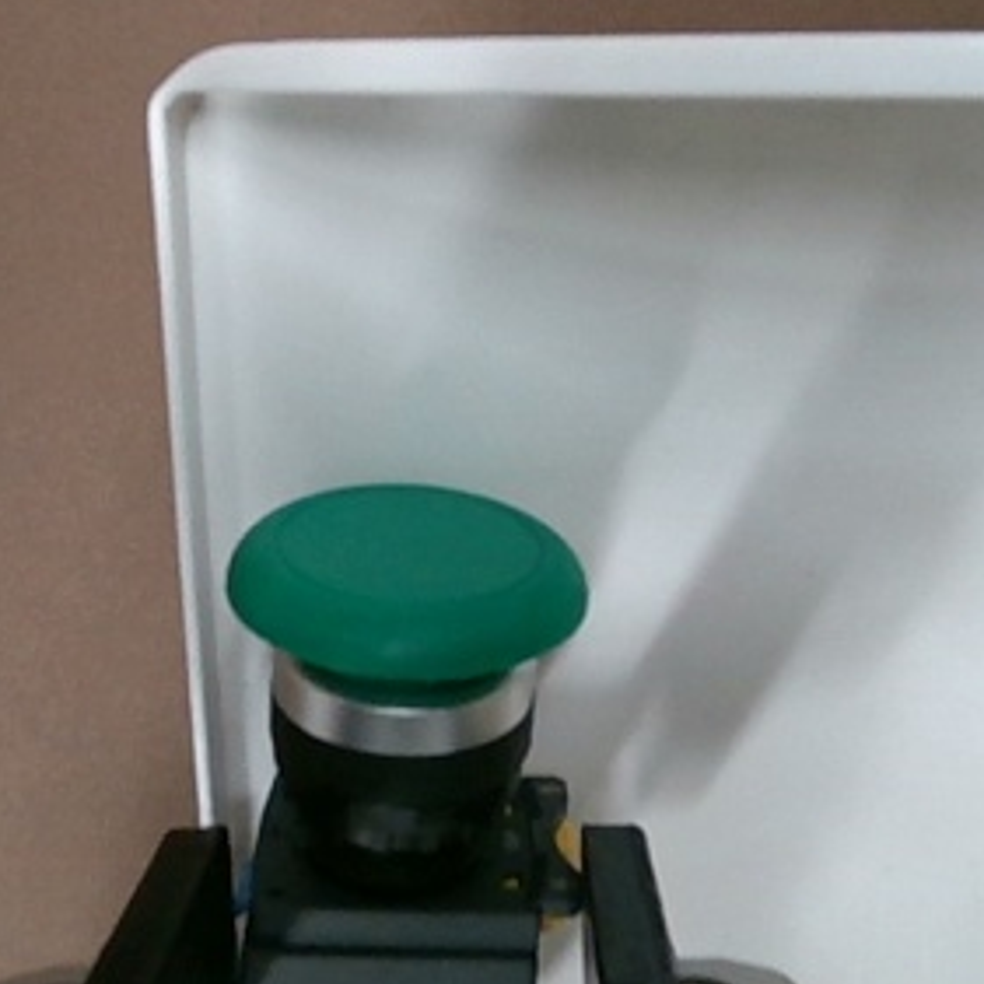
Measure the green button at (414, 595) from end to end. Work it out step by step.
True size ≈ 3.6 cm
Edges: (229, 595), (586, 595)
Size in the image = 586 - 229 = 357 px
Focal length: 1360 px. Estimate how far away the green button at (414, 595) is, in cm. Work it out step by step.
Distance from the camera = focal length · true size / size in the image = 1360 · 3.6 / 357 = 13.7 cm
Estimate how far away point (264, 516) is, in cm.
14.7
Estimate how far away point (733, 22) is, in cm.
22.9
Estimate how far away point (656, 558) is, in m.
0.165
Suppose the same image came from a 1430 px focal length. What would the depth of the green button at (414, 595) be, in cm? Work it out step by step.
Distance from the camera = focal length · true size / size in the image = 1430 · 3.6 / 357 = 14.4 cm
